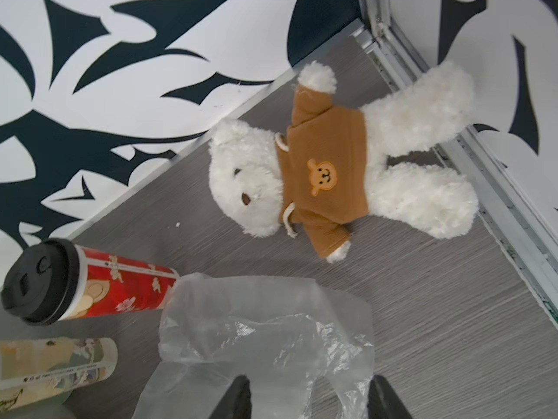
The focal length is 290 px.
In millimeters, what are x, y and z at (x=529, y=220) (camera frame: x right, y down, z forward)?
(285, 11, 298)

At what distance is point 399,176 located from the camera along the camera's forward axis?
31.0cm

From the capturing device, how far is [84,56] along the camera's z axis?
409mm

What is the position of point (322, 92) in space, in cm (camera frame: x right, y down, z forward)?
(4.9, -11.8, 31.9)

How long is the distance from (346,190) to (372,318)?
0.490 feet

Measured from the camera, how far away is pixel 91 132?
0.493 meters

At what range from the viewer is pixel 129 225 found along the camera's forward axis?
1.936 ft

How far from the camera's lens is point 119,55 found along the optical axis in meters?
0.419

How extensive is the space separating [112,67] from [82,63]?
0.031 metres

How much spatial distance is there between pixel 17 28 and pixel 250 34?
10.34 inches

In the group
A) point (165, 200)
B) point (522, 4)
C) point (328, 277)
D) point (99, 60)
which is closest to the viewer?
point (522, 4)

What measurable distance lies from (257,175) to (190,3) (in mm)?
229

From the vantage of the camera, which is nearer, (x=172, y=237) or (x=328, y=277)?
(x=328, y=277)

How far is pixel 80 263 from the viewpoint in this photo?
13.43 inches

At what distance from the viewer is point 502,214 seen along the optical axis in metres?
0.312

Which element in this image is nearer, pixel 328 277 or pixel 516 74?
pixel 516 74

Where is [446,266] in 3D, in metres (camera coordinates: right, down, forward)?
(0.195, 0.062, 0.316)

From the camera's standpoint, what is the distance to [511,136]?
29.7cm

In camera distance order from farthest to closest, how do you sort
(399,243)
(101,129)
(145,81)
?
(101,129) > (145,81) > (399,243)

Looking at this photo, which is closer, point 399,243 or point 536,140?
point 536,140

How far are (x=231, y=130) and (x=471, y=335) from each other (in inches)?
13.82

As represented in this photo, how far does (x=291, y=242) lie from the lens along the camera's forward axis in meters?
0.419

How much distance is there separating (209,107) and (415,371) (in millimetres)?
475
